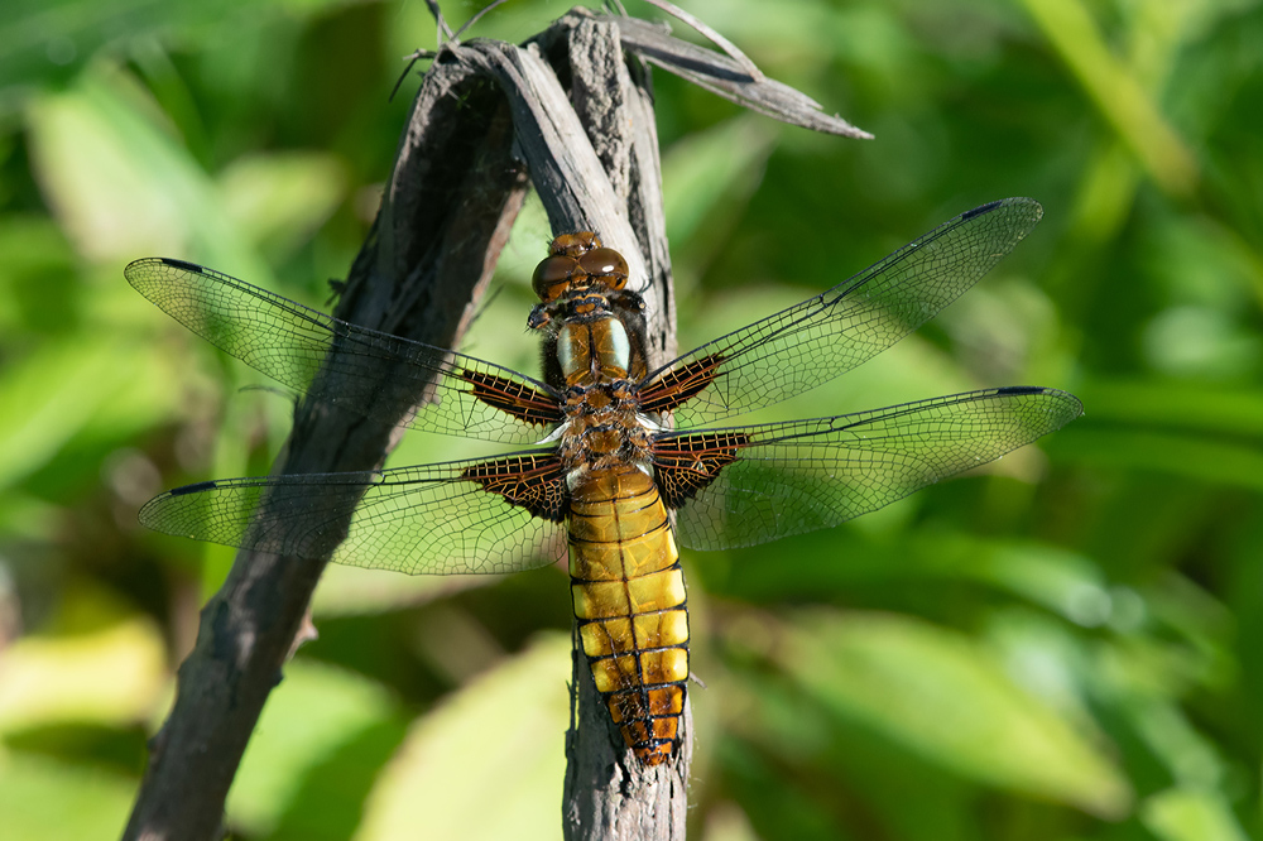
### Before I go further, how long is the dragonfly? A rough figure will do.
Around 0.07 m.

